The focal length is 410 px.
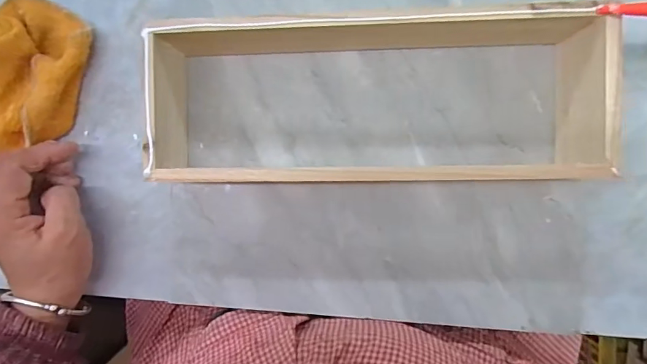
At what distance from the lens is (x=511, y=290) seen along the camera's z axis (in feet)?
1.01

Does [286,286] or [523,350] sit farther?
[523,350]

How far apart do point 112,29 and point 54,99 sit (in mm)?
70

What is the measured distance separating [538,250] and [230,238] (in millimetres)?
226

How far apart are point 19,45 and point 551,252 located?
0.42 metres

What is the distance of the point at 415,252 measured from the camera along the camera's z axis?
0.31m

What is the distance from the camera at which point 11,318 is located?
0.27 metres

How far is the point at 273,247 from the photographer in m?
0.31

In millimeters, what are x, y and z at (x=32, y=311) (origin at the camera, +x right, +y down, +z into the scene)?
(-200, 89, 278)

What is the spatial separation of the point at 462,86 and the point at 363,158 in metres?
0.09

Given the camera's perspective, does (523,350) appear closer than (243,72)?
No

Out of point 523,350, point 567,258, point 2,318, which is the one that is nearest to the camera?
point 2,318

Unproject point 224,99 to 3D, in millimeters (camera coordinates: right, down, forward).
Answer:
(-75, -62, 309)

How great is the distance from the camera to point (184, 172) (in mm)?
253

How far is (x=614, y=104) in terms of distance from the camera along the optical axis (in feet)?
0.80

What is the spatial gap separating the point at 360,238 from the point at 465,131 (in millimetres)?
108

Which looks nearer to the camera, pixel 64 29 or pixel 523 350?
pixel 64 29

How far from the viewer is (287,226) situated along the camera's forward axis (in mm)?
312

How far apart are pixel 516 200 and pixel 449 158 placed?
2.17 inches

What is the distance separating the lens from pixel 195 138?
1.012 ft

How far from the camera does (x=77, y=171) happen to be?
320 mm

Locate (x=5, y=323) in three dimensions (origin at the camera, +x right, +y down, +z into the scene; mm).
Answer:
(-212, 94, 269)

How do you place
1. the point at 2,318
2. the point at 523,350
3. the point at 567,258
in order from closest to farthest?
the point at 2,318, the point at 567,258, the point at 523,350
